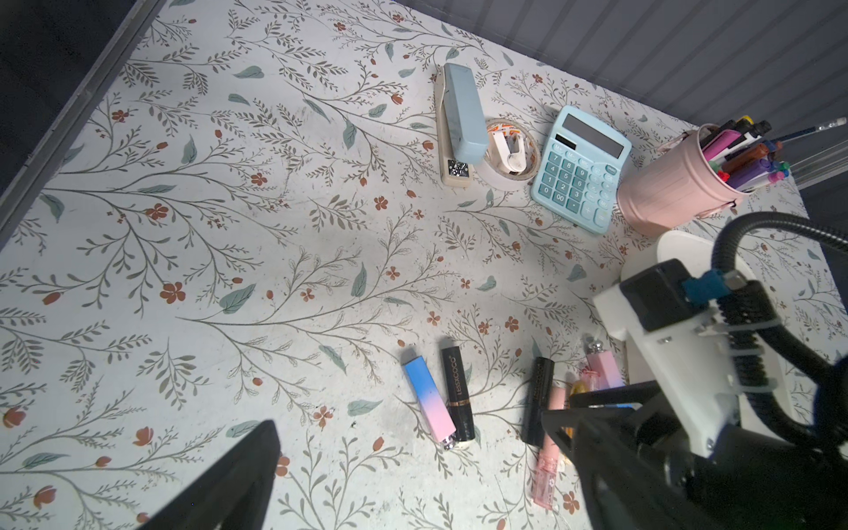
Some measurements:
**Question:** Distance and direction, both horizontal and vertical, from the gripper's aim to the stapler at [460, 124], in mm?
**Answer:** 41 right, 70 up

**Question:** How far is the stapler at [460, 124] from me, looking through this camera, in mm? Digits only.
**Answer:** 324

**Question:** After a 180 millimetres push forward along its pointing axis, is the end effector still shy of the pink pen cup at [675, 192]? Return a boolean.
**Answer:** true

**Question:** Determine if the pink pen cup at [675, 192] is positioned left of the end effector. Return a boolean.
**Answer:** false

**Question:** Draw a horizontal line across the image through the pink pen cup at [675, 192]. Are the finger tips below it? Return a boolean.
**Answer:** true

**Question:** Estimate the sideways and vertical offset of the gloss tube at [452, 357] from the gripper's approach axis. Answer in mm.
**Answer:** 28 right, 116 down

